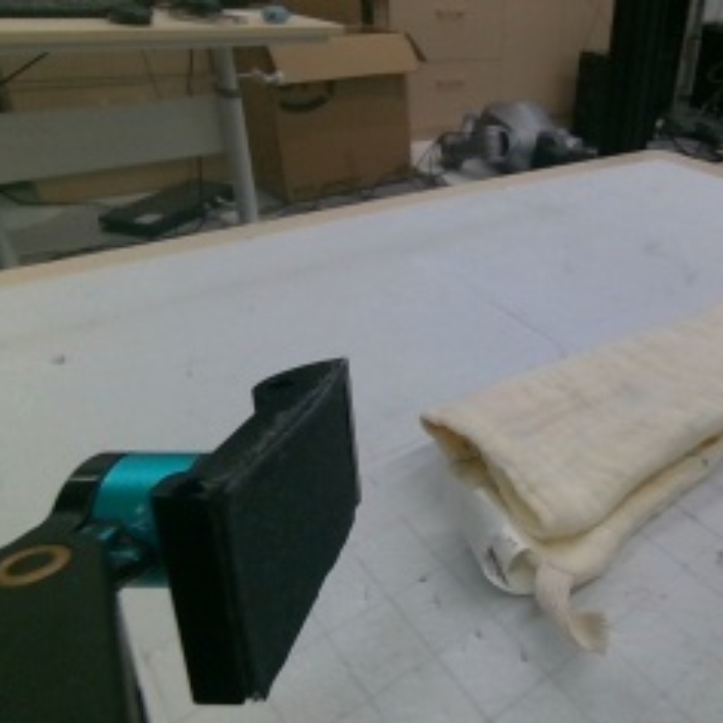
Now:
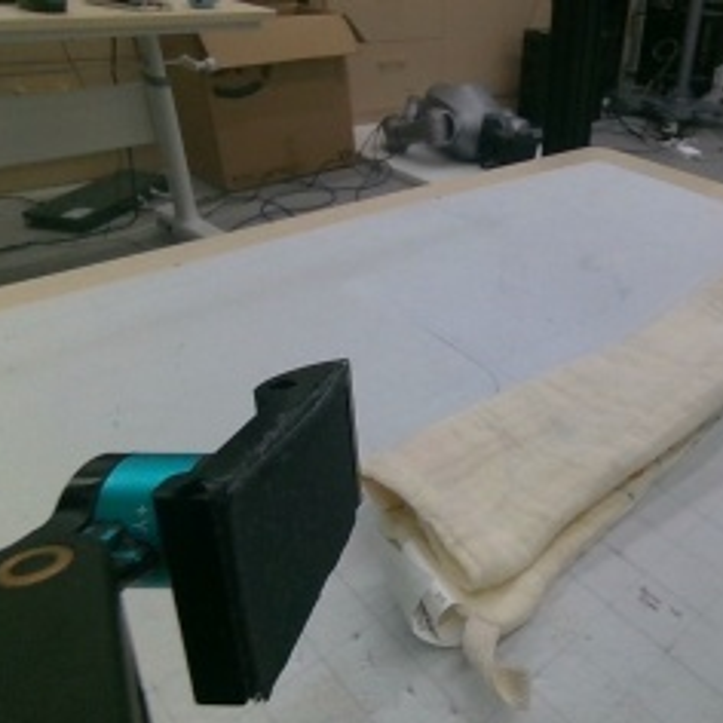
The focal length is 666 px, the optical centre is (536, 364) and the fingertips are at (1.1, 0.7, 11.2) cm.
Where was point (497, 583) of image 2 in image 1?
[570, 534]
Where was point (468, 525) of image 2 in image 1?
[540, 476]
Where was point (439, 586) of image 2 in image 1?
[510, 532]
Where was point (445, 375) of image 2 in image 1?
[511, 343]
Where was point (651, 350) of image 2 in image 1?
out of view
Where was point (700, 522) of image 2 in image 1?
out of view
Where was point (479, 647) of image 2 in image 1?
[552, 592]
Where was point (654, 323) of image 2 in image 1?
out of view
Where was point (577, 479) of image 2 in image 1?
[651, 438]
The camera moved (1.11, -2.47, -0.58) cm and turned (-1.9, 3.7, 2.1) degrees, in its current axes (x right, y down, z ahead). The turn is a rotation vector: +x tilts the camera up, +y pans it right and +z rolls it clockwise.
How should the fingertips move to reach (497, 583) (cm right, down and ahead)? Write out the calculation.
Same point in image 1: (570, 534)
Lens distortion: small
With the camera's turn undone = (570, 534) rotated by (1.9, -3.7, -2.1) degrees = (533, 510)
Disparity in y = 510 − 583 = -73 px
Pixels from centre = 510 − 364 = 146 px
Depth = (focal length × move down − pixels from centre × move ahead) ÷ disparity = (666 × (-2.47) − 146 × (-0.58)) ÷ (-73) = (-1645.02 − (-84.68)) ÷ (-73) = -1560.34 ÷ (-73) = 21.4 cm
Right of the camera = (x − centre x) × depth ÷ focal length = (497 − 536) × 21.4 ÷ 666 = -1.3 cm
Down from the camera = (y − centre y) × depth ÷ focal length = (583 − 364) × 21.4 ÷ 666 = 7.0 cm
From the fingertips = (right, down, depth) − fingertips = (-1.3, 7.0, 21.4) − (1.1, 0.7, 11.2) = (-2.4, 6.3, 10.2) cm
Between the fingers? no
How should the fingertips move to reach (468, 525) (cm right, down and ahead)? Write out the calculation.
Same point in image 1: (540, 476)
Lens distortion: small
With the camera's turn undone = (540, 476) rotated by (1.9, -3.7, -2.1) degrees = (501, 454)
Disparity in y = 454 − 525 = -71 px
Pixels from centre = 454 − 364 = 90 px
Depth = (focal length × move down − pixels from centre × move ahead) ÷ disparity = (666 × (-2.47) − 90 × (-0.58)) ÷ (-71) = (-1645.02 − (-52.2)) ÷ (-71) = -1592.82 ÷ (-71) = 22.4 cm
Right of the camera = (x − centre x) × depth ÷ focal length = (468 − 536) × 22.4 ÷ 666 = -2.3 cm
Down from the camera = (y − centre y) × depth ÷ focal length = (525 − 364) × 22.4 ÷ 666 = 5.4 cm
From the fingertips = (right, down, depth) − fingertips = (-2.3, 5.4, 22.4) − (1.1, 0.7, 11.2) = (-3.4, 4.7, 11.2) cm
Between the fingers? no
